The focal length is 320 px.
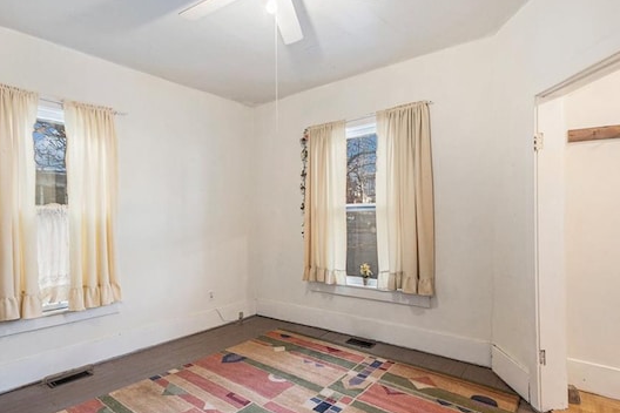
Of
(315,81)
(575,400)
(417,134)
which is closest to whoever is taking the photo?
(575,400)

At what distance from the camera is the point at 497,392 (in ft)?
7.71

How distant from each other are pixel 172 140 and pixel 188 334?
2209 mm

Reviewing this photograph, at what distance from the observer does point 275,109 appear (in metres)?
4.31

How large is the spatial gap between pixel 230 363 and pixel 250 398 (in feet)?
2.11

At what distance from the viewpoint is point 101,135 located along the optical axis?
2951 millimetres

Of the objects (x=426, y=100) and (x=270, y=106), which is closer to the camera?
(x=426, y=100)

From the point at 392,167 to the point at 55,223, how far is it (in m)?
3.13

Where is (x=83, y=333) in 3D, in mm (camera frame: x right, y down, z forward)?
(-2043, 1150, 2791)

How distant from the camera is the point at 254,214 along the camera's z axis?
4477 millimetres

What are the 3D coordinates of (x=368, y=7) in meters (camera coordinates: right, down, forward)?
(0.41, -1.43, 2.40)

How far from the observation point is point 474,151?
2912mm

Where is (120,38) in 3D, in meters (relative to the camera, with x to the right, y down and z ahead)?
(-1.60, -1.41, 2.72)

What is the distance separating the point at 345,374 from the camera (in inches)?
103

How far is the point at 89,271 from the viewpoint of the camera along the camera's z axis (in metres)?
2.77

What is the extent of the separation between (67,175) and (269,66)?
83.6 inches

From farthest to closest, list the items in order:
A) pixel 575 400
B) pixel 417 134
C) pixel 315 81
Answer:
pixel 315 81
pixel 417 134
pixel 575 400

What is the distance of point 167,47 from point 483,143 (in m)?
2.91

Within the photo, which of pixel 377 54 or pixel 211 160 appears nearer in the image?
pixel 377 54

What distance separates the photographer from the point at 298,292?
157 inches

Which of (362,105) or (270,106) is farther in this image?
(270,106)

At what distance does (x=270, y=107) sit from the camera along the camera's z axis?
4367 mm

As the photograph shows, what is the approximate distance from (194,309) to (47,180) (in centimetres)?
195
